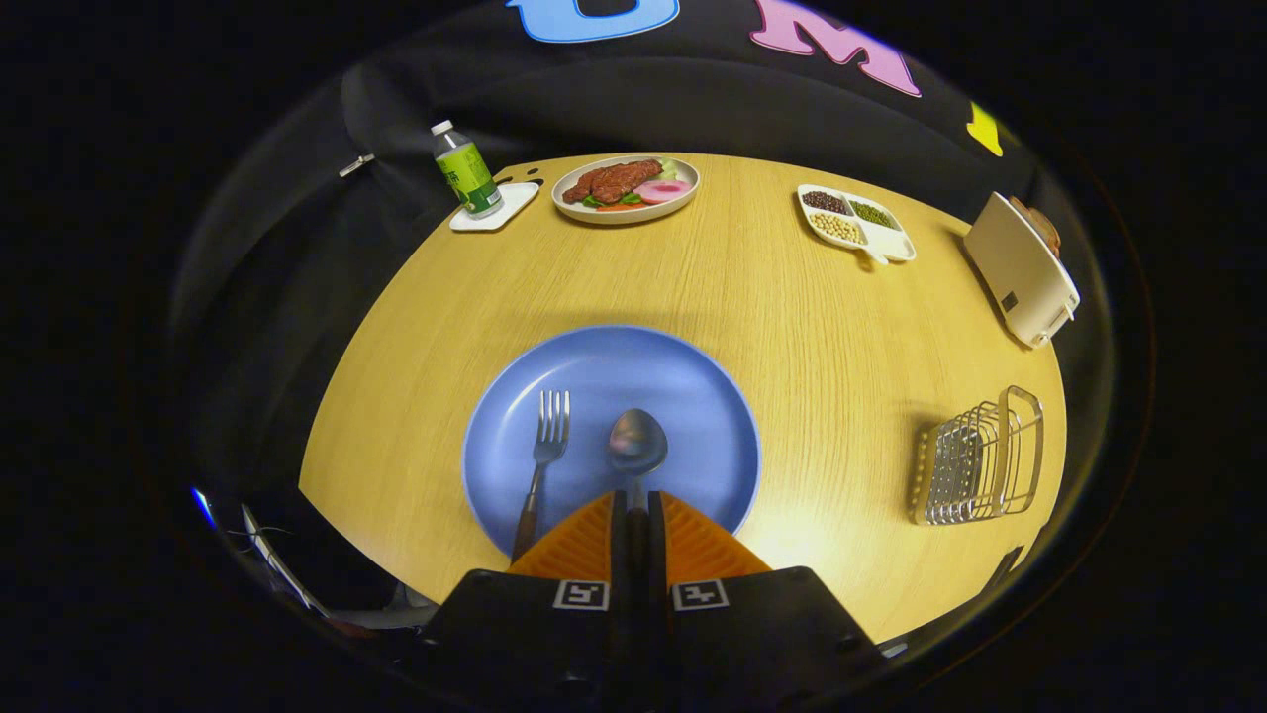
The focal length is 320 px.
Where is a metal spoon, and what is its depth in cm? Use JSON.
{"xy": [635, 458], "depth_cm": 20.9}
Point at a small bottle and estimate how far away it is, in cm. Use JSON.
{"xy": [463, 169], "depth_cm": 32.9}
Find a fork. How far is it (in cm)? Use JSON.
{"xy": [556, 402], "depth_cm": 24.4}
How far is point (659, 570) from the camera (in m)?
0.079
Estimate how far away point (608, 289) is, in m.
0.310
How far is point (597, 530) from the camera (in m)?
0.105
